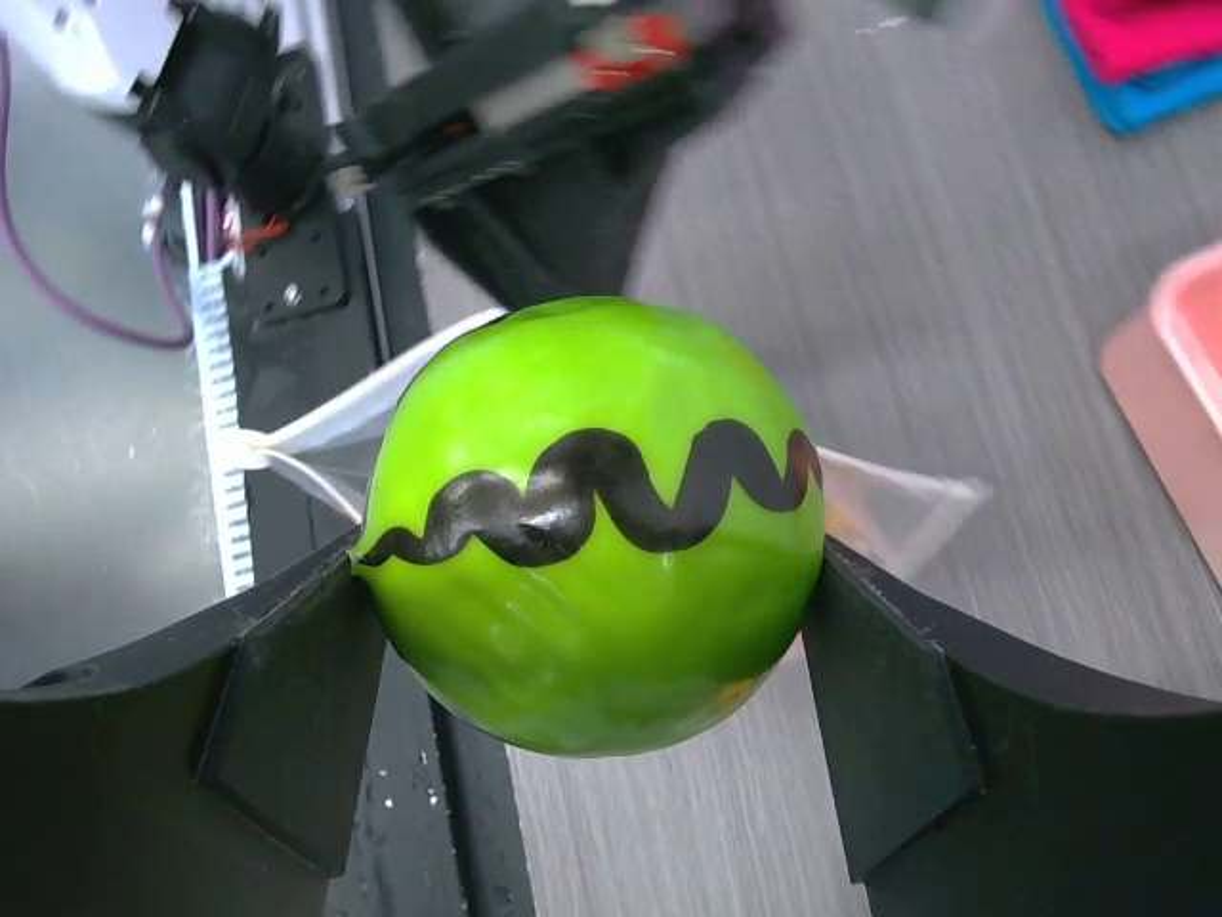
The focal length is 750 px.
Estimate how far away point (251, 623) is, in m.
0.093
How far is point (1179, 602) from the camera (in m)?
0.398
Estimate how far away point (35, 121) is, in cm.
56.7
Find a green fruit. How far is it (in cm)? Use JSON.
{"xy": [583, 625], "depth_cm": 10.5}
